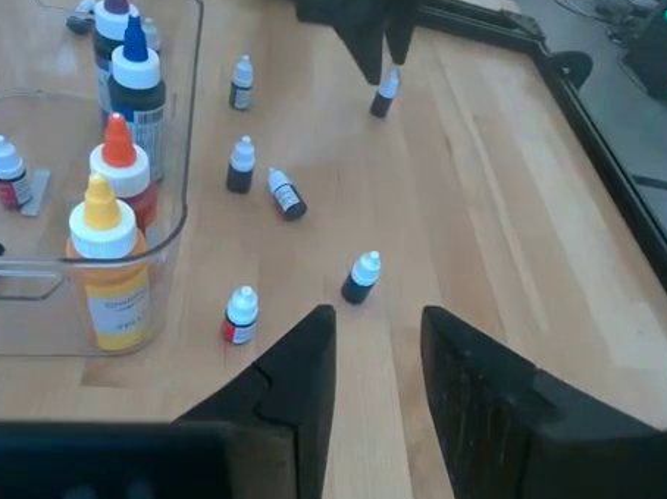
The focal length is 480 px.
From the fingertips, how far forward (along the gripper axis) is the tiny dark food coloring bottle at (365, 273)? Use centimeters. Answer in a sentence.
The fingertips would draw even with the tiny dark food coloring bottle at (365, 273) after a forward move of 19.9 cm.

Does the small bottle at (243, 301) lie closer than 8.7 cm to the tips of the claw?
no

